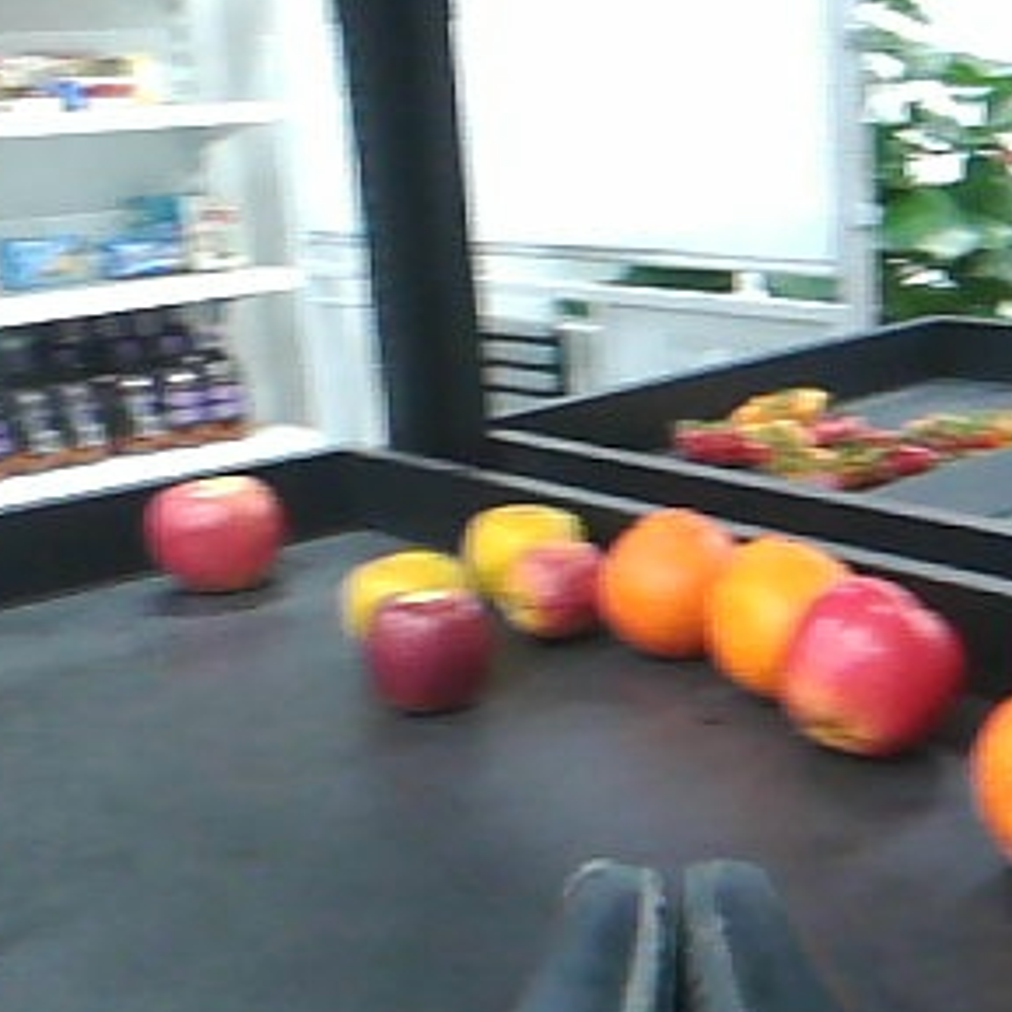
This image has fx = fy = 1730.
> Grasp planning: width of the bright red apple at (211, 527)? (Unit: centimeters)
Maybe 10.2 centimeters.
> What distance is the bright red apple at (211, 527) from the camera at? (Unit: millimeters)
The bright red apple at (211, 527) sits about 1290 millimeters away.
